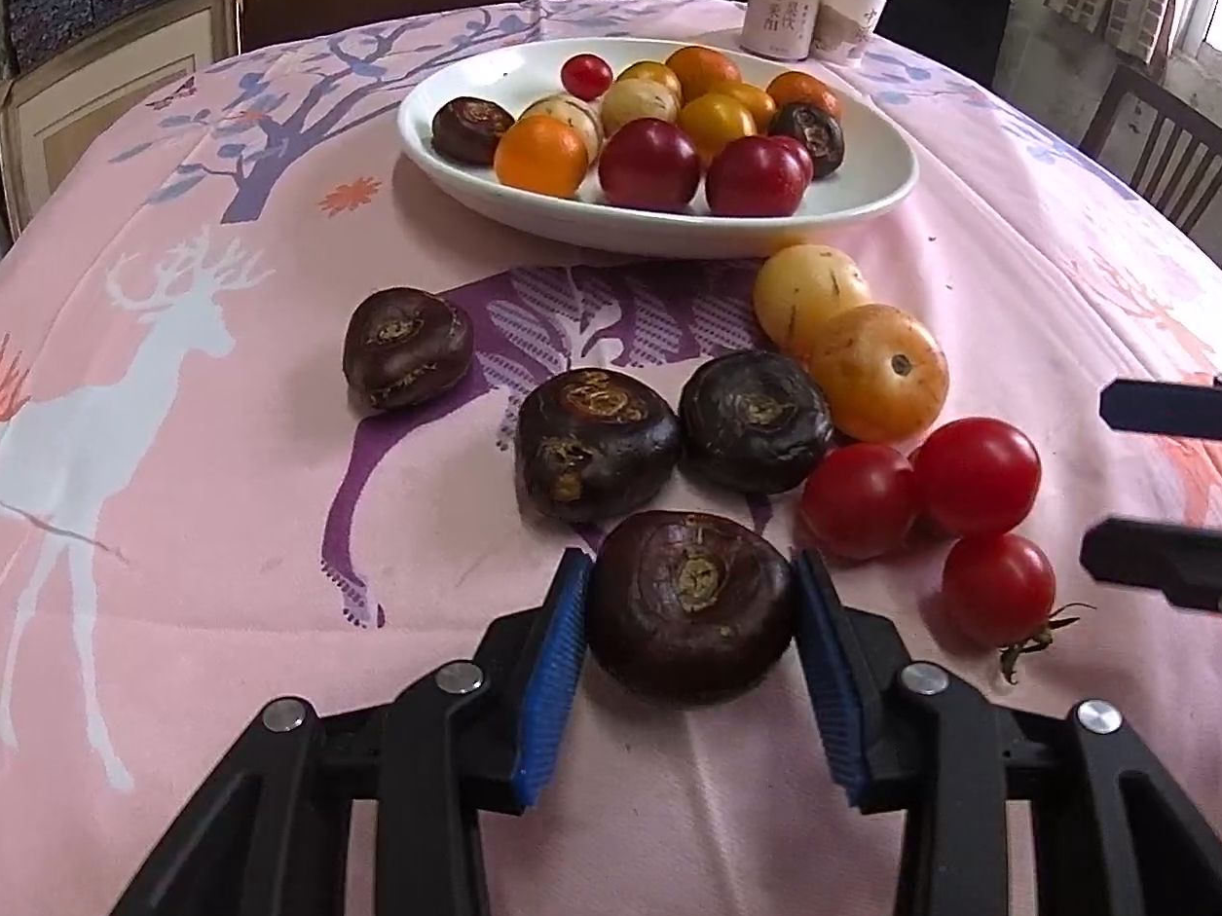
If you covered the right half of this photo with your hand, would most of the white plate at (879, 169) still be visible? Format: JSON
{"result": "no"}
If a person has spotted the dark purple wrinkled round fruit at (689, 609), is looking leftward in the picture the right advice for finding the red cherry tomato at (977, 473)? Format: JSON
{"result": "no"}
Suppose the camera faces due south. Is the dark purple wrinkled round fruit at (689, 609) on the east or west side of the red cherry tomato at (977, 473)? Format: JSON
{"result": "east"}
